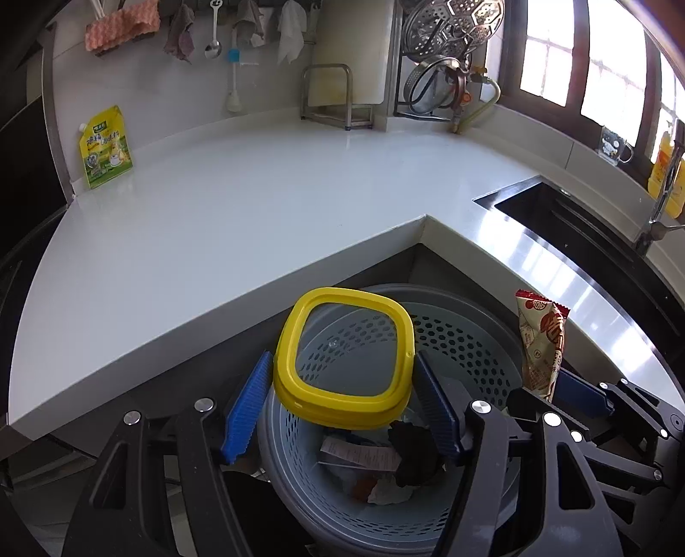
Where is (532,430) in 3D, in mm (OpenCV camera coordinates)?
(66, 50, 63)

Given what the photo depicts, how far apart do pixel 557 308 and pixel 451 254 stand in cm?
13.8

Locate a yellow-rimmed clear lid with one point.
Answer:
(344,355)

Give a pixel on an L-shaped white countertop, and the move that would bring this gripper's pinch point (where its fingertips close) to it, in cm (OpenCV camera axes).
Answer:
[235, 205], offset (-11.5, -12.2, 12.7)

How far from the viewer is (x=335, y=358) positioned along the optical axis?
0.993 ft

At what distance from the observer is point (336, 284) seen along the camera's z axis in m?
0.239

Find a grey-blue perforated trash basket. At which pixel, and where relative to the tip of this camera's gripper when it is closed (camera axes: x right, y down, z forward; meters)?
(463, 342), offset (0.144, 0.032, 0.155)

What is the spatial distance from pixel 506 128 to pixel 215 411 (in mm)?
868

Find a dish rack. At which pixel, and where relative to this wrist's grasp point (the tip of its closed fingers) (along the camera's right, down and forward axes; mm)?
[397,71], offset (129, -535, 320)

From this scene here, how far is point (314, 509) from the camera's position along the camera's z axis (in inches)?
5.15

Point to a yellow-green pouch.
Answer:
(105,148)

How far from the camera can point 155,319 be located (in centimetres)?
14.8

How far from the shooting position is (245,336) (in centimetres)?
21.0

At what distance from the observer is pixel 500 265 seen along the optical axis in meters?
0.212

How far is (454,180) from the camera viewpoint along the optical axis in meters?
0.347

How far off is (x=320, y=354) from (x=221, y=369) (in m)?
0.106

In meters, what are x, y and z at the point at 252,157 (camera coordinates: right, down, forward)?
(-0.150, -0.215, 0.380)

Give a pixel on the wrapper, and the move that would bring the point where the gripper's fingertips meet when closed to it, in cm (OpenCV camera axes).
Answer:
[541, 342], offset (12.8, 0.1, -0.1)

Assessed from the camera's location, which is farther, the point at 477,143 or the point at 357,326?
the point at 477,143

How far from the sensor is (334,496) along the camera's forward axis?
0.289 m

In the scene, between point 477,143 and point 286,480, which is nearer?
point 286,480

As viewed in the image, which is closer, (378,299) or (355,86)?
(378,299)

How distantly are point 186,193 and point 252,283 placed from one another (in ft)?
0.711
